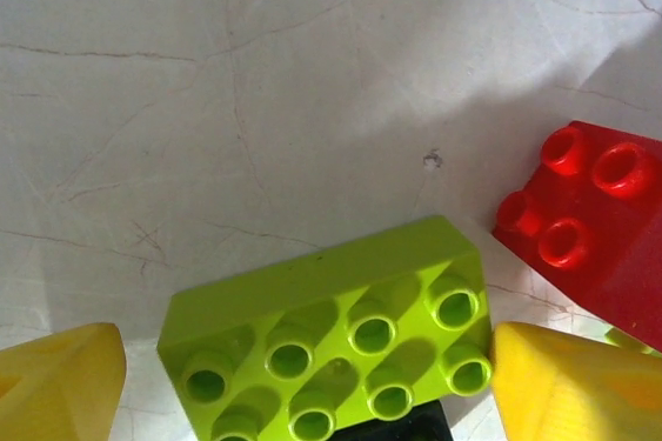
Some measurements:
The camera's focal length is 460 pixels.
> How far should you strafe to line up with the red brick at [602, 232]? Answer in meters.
right 0.052 m
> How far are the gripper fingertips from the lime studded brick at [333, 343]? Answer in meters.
0.007 m
